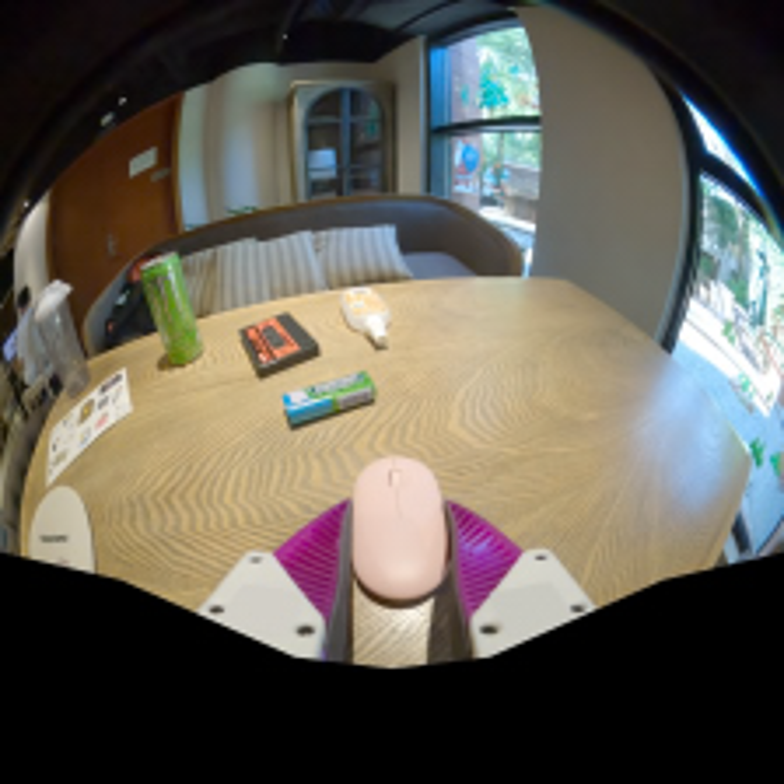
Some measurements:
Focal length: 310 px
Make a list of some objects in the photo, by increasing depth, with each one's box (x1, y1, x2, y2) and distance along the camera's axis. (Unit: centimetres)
1. green toothpaste box: [284, 371, 374, 424]; 26.0 cm
2. green can: [140, 252, 203, 364]; 27.2 cm
3. white plastic bottle: [340, 287, 392, 346]; 39.9 cm
4. striped pillow: [214, 231, 329, 312]; 98.6 cm
5. striped pillow: [315, 224, 413, 287]; 105.1 cm
6. gray sofa: [80, 196, 522, 357]; 129.4 cm

